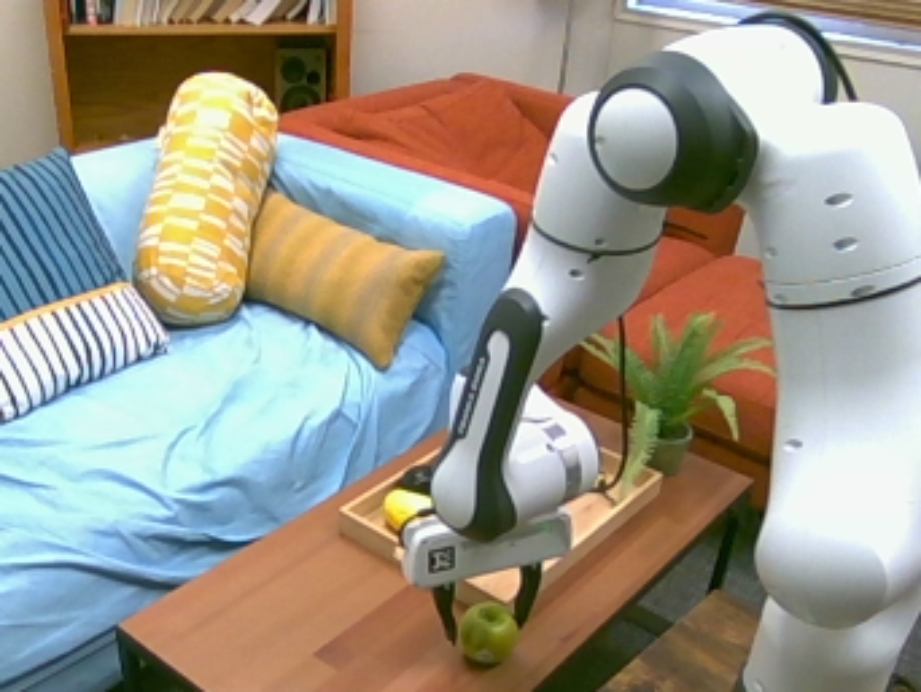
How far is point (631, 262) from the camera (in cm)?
90.0
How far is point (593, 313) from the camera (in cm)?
92.1
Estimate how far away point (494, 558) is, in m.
1.217
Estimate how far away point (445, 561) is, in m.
1.201
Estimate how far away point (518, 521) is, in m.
1.017
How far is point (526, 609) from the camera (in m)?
1.276
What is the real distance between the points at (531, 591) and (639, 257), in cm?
47.8
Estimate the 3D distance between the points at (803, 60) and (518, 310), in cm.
28.1
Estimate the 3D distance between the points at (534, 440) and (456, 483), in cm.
9.0
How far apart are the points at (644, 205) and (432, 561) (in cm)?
46.9
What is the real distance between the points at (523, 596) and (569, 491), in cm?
24.3
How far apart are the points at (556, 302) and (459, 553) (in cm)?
36.7
